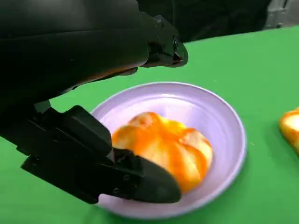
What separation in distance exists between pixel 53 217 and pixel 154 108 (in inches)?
7.12

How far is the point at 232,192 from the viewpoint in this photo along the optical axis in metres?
0.171

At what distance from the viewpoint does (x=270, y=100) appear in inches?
10.17

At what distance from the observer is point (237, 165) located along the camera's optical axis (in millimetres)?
172

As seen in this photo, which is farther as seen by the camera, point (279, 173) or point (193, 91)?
point (193, 91)

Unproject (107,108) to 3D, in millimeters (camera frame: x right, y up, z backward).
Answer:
(-67, 6, -277)

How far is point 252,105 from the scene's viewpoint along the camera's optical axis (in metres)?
0.257

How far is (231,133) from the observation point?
8.25 inches

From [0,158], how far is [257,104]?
371 millimetres

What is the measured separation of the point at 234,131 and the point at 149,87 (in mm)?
151

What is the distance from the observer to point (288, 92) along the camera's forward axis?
0.267m

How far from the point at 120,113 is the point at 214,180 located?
0.545 feet

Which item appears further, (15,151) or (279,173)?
(15,151)

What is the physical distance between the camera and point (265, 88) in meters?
0.282

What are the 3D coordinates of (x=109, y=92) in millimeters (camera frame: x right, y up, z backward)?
(-80, 38, -348)

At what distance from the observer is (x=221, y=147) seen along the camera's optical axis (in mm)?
204

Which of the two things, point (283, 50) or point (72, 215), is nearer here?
point (72, 215)
